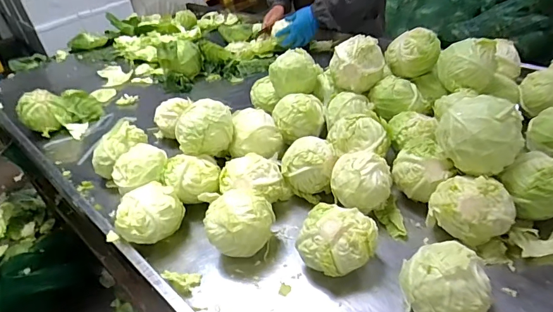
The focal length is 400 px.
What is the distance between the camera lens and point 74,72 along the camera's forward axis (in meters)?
1.56

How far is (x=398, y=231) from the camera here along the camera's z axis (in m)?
0.73

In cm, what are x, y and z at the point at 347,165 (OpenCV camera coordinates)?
(13.2, 1.8, 74.4)

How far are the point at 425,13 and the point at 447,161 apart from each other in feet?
4.09

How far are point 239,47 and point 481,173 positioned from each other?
3.422 feet

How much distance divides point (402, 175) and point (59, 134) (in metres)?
0.98

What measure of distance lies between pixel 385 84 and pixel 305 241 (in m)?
0.44

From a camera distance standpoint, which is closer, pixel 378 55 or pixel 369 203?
pixel 369 203

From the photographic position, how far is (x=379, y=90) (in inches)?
36.05

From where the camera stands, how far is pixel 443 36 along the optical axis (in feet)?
5.22

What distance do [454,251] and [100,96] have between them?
117.7cm

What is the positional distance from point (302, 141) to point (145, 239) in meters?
0.36

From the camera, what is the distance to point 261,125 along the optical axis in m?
0.88

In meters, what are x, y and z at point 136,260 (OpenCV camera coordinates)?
(-0.252, 0.187, 0.718)

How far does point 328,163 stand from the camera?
2.588ft

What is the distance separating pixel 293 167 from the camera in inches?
31.17

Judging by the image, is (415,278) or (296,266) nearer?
(415,278)

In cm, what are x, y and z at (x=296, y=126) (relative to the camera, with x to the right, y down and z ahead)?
(4.5, -6.7, 90.5)

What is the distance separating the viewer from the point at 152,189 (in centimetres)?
77.3

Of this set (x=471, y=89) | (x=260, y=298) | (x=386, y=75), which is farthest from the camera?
(x=386, y=75)

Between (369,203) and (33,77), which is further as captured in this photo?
(33,77)

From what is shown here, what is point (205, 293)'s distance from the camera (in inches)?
27.05

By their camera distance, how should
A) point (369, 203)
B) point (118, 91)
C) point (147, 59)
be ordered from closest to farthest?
point (369, 203)
point (118, 91)
point (147, 59)
